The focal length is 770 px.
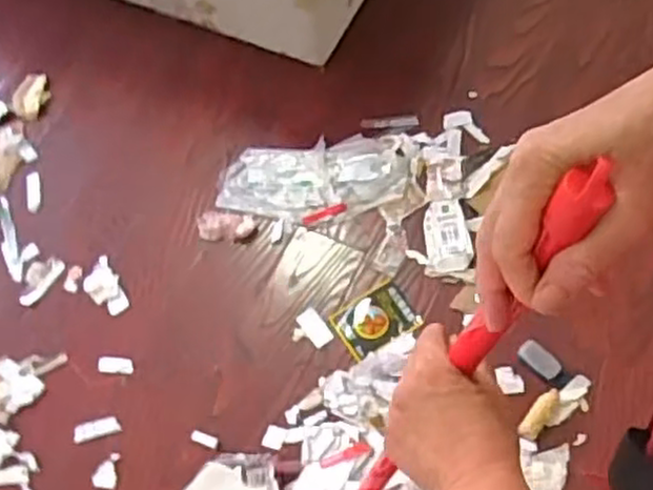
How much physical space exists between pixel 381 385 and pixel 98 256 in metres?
0.553

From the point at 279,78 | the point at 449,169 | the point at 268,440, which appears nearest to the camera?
the point at 268,440

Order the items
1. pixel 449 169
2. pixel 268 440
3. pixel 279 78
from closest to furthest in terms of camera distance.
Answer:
pixel 268 440 → pixel 449 169 → pixel 279 78

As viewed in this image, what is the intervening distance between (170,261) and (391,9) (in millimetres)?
691

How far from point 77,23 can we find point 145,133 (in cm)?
28.6

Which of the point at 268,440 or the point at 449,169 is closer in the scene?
the point at 268,440

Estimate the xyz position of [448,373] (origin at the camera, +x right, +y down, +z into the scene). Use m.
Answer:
(0.074, 0.078, 0.455)

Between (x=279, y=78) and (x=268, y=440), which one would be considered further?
(x=279, y=78)

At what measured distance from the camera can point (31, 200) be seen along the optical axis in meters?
1.484

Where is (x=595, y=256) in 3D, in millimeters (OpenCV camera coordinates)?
(118, 5, 330)

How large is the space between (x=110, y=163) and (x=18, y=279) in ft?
0.915

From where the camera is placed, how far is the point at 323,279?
135.9 centimetres

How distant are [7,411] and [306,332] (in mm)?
515

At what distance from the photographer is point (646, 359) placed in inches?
48.30

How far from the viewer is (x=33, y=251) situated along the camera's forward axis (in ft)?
4.746

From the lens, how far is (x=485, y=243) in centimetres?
36.9

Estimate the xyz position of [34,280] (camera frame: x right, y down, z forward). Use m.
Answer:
(-0.522, 0.069, 1.426)

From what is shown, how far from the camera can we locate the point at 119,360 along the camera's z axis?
132.3cm

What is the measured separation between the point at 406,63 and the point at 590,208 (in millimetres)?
1366

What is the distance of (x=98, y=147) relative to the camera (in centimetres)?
153.9

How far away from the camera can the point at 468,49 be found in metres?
1.474

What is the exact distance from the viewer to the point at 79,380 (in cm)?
132.0
